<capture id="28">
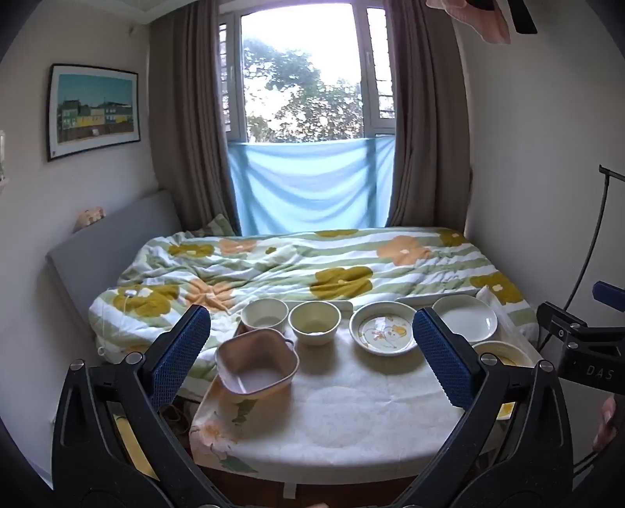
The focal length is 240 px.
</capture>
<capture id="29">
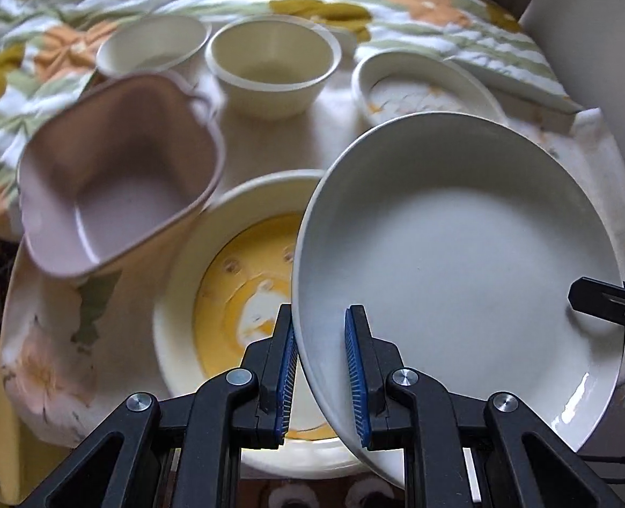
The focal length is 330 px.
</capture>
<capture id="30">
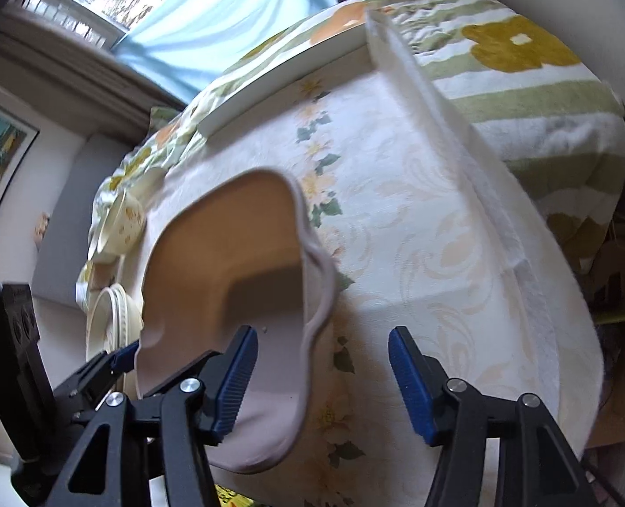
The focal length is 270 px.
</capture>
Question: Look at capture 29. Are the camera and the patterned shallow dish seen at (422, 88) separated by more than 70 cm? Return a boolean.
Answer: False

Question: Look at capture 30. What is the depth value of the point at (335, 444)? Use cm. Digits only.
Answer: 12.1

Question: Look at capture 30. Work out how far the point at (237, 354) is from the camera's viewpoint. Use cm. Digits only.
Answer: 9.4

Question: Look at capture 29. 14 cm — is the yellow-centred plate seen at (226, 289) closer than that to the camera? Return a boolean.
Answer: False

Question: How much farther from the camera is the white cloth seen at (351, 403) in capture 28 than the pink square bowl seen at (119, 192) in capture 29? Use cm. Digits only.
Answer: 12.8

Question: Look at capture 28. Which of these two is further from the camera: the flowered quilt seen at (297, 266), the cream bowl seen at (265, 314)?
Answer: flowered quilt

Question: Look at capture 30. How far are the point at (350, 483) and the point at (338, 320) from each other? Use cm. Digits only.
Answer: 9.6

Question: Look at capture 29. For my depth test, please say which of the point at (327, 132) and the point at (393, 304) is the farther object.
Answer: point at (327, 132)

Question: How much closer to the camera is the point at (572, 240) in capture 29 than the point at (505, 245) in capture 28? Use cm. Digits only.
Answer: 92.7

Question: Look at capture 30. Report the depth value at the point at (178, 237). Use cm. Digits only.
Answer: 17.0

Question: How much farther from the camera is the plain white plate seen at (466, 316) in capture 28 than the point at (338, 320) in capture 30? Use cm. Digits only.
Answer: 39.3

